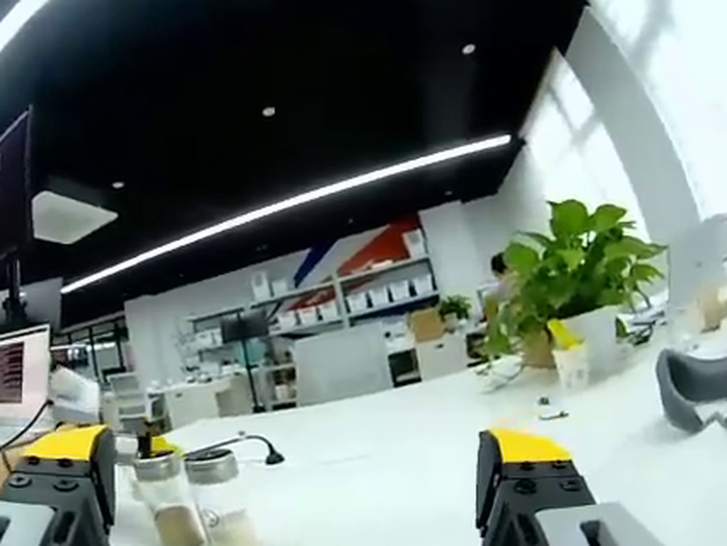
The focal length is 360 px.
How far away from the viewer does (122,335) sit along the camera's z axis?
510.0 cm

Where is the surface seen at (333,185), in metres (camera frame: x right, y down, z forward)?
(-0.321, -0.990, 3.968)

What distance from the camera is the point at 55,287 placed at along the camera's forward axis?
5.008 ft

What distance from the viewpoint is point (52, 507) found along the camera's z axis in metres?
0.042

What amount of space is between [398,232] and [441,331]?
284.1 centimetres

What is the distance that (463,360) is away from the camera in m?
2.931

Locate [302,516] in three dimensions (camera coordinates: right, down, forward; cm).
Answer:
(-6.2, 30.5, 37.2)

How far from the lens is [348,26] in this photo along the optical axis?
1909mm

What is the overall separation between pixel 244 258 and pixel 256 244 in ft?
1.582

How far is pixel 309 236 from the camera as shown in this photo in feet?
18.387

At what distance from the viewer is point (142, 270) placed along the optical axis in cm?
478.3

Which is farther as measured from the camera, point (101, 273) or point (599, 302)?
point (101, 273)

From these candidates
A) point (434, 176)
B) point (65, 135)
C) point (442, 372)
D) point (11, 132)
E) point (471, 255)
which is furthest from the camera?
point (471, 255)

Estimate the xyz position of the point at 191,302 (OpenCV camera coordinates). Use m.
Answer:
(-2.856, 0.511, 5.537)

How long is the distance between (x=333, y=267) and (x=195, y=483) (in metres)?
5.330

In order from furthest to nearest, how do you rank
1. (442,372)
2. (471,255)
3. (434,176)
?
(471,255)
(434,176)
(442,372)

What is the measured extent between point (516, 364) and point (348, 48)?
2.175 metres

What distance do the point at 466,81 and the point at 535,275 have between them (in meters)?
2.752

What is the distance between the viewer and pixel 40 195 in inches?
79.37

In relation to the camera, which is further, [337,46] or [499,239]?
[499,239]

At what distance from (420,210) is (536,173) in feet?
7.074

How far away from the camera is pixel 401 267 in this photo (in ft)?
17.930

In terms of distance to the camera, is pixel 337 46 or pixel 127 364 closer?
pixel 337 46
